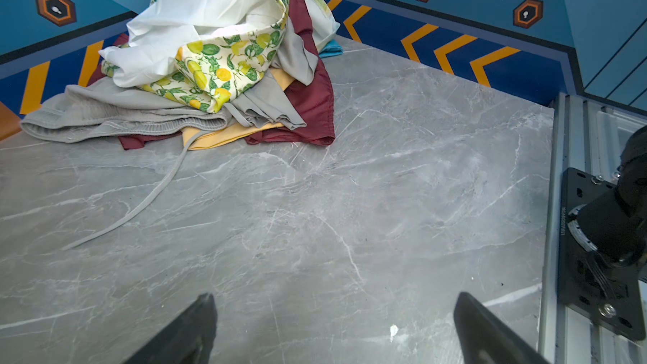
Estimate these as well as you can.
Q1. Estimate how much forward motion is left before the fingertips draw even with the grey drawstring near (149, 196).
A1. 7.8 inches

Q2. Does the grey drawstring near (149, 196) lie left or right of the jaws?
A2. Left

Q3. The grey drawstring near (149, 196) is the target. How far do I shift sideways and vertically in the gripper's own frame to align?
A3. Left 9.2 inches, down 3.1 inches

